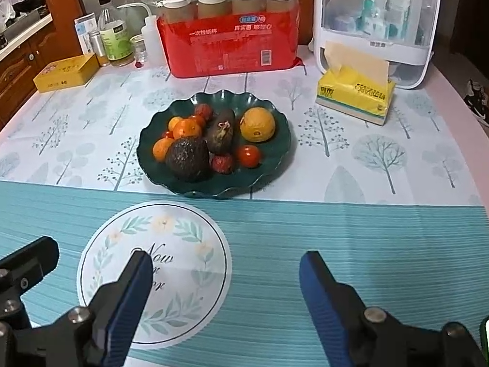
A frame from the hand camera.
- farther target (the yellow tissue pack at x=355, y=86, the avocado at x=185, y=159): the yellow tissue pack
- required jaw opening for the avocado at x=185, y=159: 2.4 inches
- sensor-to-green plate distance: 16.3 inches
